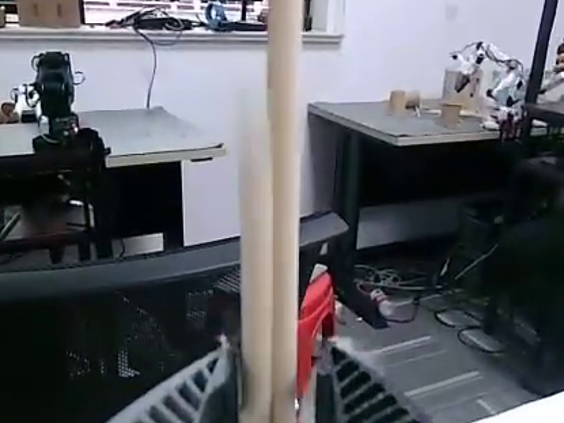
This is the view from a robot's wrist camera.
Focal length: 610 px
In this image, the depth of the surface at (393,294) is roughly 91 inches.
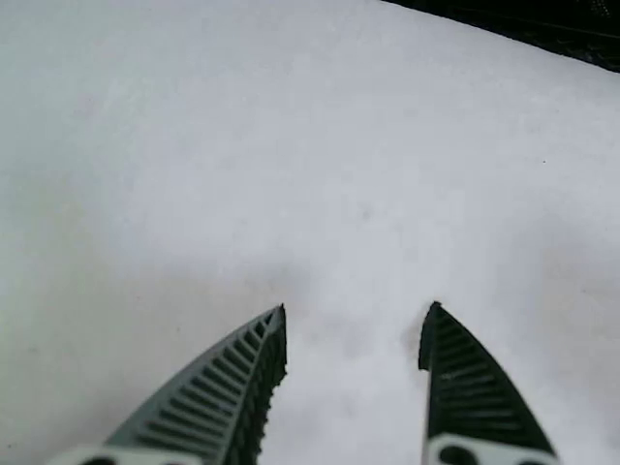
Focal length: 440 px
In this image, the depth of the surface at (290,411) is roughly 7 inches.
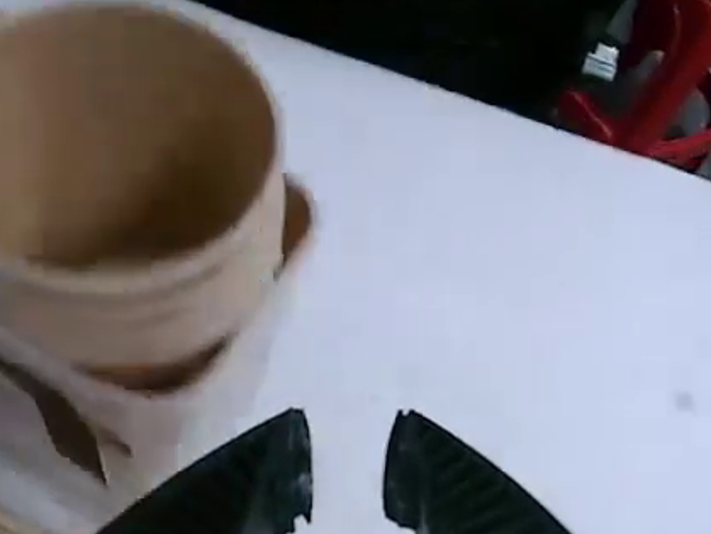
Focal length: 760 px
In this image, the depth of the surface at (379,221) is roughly 15 inches.
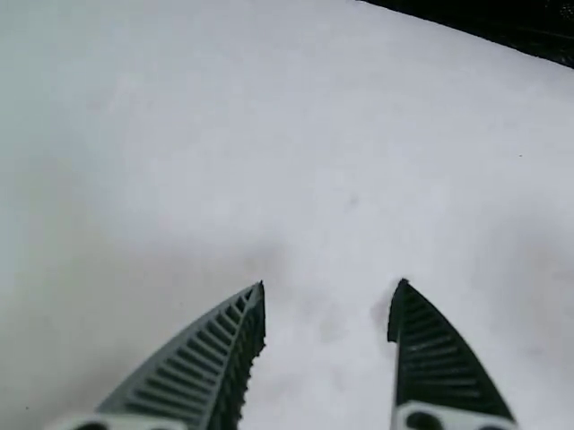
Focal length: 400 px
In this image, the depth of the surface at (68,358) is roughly 7 inches.
